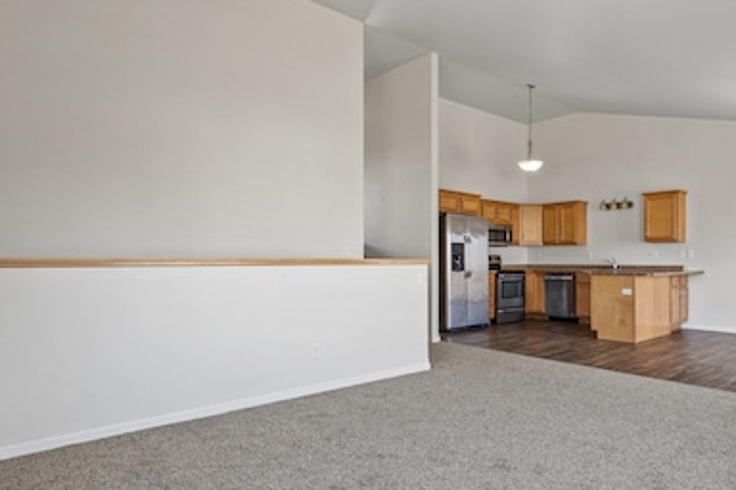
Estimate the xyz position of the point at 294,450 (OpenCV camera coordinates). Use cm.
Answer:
(-37, 111, 291)

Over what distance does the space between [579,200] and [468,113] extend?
2.35m

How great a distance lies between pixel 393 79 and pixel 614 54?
2980 millimetres

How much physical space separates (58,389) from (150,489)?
41.0 inches

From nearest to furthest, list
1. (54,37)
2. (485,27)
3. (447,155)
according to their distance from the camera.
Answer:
1. (54,37)
2. (485,27)
3. (447,155)

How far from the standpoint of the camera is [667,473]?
7.44ft

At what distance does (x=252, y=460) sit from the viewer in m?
2.81

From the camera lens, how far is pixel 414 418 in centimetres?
337

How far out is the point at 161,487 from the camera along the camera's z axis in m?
2.55

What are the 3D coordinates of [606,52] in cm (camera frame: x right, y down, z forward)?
(227, -182, 468)

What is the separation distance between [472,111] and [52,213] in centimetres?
625

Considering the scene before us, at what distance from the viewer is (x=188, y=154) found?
4567 mm

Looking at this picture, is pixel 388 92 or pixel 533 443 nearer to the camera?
pixel 533 443

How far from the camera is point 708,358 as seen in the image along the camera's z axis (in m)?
4.81

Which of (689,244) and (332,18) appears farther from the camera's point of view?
(689,244)

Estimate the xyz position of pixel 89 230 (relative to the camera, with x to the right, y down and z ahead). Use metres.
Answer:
(-1.91, -0.09, 4.16)

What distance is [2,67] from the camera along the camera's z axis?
3946 mm

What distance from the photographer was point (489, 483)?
232 cm

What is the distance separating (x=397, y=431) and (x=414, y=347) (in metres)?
1.58

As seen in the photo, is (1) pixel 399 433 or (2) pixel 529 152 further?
(2) pixel 529 152

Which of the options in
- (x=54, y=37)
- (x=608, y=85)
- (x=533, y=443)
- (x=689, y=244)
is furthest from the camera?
(x=689, y=244)

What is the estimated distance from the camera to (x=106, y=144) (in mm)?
4243

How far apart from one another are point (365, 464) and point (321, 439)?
48 centimetres
